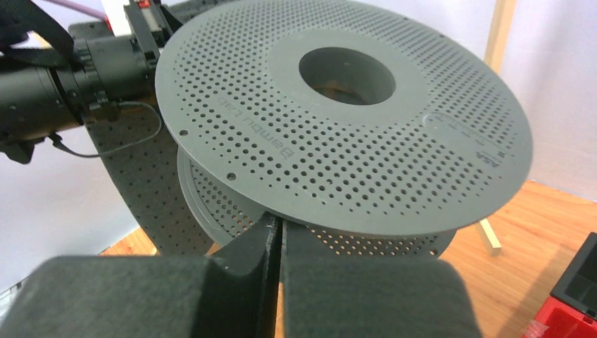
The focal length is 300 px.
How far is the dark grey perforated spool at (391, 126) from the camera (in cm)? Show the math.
Real size ≈ 18.8 cm
Opposite edges: (157, 76), (530, 156)
Size in pixels = sqrt((530 - 157)^2 + (156 - 76)^2) = 381 px
Distance = focal length * real size / size in pixels = 300 * 18.8 / 381 = 14.8 cm
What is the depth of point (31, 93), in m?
0.193
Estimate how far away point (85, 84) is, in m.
0.206
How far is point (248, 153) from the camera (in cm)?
12.7
